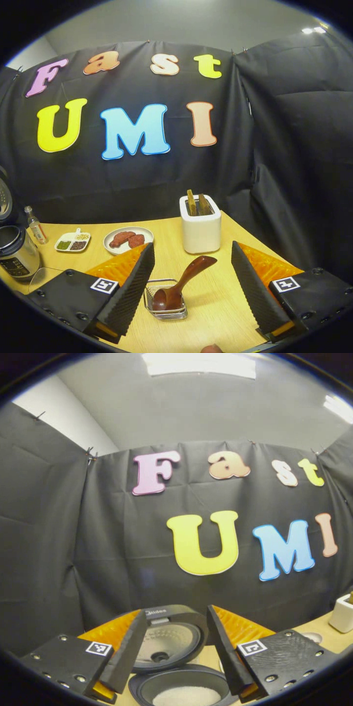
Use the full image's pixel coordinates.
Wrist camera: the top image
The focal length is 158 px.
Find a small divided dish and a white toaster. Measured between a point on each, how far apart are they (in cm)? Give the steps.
Small divided dish: pixel (72, 242), depth ≈ 45.1 cm
White toaster: pixel (200, 226), depth ≈ 42.9 cm
Difference across the image ≈ 53.4 cm
Depth difference = 45.1 − 42.9 = 2.2 cm
Total distance = √(difference across the image² + depth difference²) = √(53.4² + 2.2²) = 53.4 cm
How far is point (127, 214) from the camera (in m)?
0.791
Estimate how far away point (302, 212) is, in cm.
65.5
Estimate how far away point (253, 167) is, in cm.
91.9
